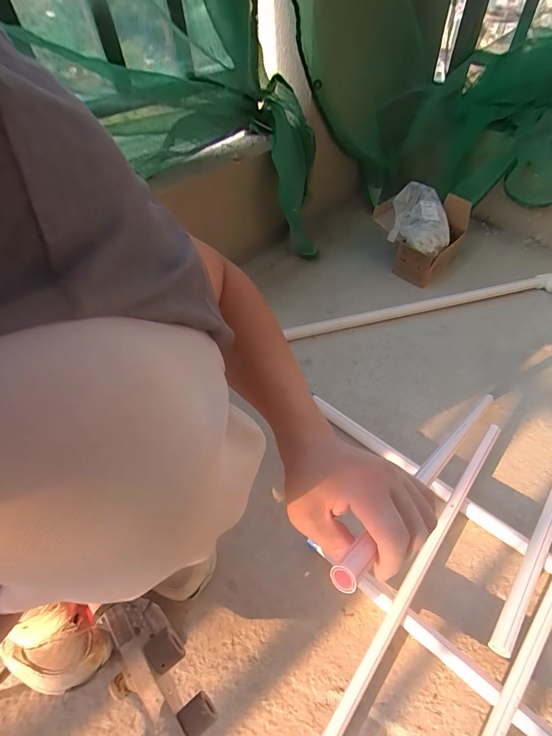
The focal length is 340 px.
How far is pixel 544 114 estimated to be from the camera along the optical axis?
2.947ft

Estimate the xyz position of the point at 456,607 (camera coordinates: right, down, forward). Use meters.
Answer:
(0.266, 0.354, 0.411)

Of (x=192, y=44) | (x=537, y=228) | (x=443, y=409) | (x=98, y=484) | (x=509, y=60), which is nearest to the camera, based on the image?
(x=98, y=484)

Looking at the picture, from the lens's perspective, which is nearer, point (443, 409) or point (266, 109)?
point (443, 409)

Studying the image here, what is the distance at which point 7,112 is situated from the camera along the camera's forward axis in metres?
0.140

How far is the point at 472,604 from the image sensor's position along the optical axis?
411 mm

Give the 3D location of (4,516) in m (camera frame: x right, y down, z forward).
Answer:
(-0.083, 0.049, 0.112)

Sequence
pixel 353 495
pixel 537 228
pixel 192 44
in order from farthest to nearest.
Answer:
pixel 537 228
pixel 192 44
pixel 353 495

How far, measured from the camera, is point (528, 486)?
524 mm

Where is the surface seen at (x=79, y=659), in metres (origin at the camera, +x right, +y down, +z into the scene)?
(-0.232, 0.354, 0.385)

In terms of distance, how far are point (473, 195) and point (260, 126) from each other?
63.9 centimetres

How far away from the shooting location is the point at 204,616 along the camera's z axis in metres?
0.437

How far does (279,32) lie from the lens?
3.059 feet

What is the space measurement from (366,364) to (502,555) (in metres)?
0.445

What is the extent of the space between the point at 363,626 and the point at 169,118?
0.973m

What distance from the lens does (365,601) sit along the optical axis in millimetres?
427

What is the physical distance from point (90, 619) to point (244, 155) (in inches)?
36.74

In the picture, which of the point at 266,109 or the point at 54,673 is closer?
the point at 54,673

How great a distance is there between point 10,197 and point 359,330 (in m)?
0.737

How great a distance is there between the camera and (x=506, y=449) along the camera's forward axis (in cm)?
57.5

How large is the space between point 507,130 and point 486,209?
183 mm

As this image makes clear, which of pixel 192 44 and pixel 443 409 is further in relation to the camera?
pixel 192 44

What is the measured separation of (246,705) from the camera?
36.4 cm
